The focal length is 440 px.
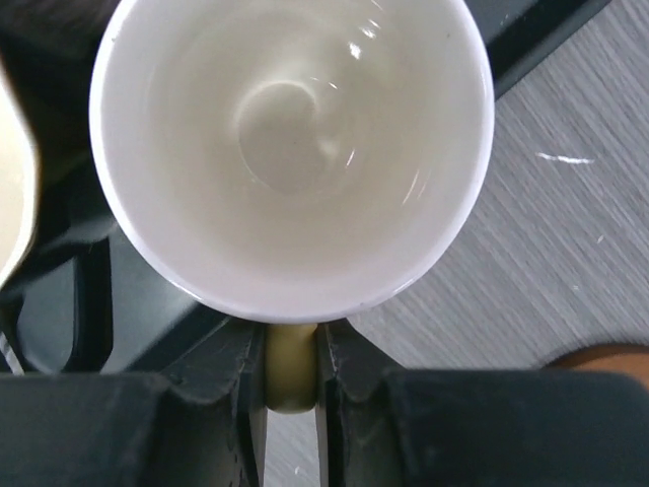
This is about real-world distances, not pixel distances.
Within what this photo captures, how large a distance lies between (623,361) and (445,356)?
3.16 inches

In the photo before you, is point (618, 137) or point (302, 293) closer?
point (302, 293)

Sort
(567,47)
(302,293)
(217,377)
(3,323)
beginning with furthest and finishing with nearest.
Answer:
(3,323)
(567,47)
(302,293)
(217,377)

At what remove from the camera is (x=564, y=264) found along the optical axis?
210 millimetres

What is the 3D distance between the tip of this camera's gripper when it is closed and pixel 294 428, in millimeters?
111

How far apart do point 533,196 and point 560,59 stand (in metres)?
0.058

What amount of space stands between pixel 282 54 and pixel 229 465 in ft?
0.357

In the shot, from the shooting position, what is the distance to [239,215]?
4.52 inches

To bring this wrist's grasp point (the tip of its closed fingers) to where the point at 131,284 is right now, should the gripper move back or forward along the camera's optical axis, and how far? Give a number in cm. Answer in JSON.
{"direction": "forward", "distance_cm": 5.8}

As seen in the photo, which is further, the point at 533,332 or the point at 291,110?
the point at 533,332

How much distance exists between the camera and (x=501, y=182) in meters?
0.200

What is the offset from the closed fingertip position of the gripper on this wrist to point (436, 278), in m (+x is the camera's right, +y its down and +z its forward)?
(0.064, -0.003, 0.061)

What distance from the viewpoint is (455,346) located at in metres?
0.219

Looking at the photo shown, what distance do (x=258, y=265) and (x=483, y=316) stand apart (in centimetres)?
14.9

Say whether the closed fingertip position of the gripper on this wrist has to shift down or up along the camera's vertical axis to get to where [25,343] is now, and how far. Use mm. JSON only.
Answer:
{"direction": "down", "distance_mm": 31}

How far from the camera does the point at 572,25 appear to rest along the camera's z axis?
0.164 m

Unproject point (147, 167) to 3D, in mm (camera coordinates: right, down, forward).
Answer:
(-39, -17, 95)

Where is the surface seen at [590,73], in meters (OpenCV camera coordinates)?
(0.112, -0.072, 0.190)

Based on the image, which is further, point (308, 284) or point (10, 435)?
point (308, 284)

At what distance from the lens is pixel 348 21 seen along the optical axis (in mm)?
107

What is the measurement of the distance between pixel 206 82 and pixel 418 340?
0.157 m

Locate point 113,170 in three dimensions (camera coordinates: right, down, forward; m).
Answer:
(-0.043, -0.015, 0.086)

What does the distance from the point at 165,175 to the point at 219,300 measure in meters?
0.032

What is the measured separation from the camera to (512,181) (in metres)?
0.200

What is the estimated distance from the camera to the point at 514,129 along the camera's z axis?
195 mm

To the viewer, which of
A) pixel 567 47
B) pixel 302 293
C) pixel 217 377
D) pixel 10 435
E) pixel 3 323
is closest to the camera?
pixel 10 435

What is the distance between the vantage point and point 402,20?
0.095m
